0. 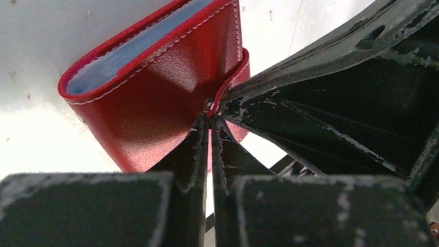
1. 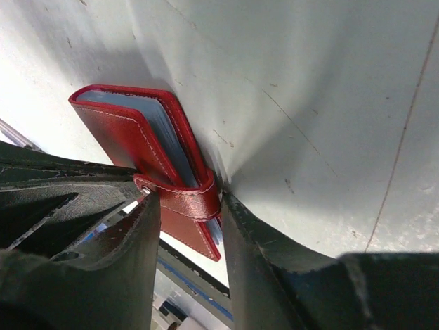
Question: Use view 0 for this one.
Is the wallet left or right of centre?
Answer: left

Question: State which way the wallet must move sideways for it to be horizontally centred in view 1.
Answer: right

